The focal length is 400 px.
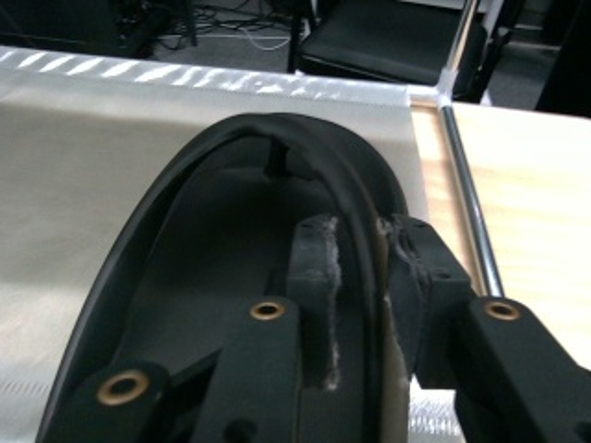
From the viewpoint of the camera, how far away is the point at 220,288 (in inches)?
6.99

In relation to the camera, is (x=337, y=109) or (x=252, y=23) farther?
(x=252, y=23)

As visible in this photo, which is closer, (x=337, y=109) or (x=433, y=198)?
(x=433, y=198)

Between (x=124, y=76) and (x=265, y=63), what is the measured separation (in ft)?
4.796

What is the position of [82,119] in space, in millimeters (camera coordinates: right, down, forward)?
(-138, -67, 270)

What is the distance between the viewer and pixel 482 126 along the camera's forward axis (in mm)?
294

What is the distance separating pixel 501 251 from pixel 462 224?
25 mm

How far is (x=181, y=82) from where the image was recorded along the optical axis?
1.010 ft

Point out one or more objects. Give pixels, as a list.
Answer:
- slipper [213, 211]

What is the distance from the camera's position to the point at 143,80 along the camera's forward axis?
307 mm

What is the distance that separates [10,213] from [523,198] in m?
0.285

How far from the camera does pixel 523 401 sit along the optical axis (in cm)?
5.0

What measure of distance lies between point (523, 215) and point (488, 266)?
62 millimetres

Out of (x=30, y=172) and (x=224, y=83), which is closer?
(x=30, y=172)

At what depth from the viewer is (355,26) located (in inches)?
37.43

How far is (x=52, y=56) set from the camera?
12.81 inches

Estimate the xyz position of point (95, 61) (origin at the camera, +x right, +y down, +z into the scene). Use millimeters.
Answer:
(-155, -125, 323)

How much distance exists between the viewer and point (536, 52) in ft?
6.504
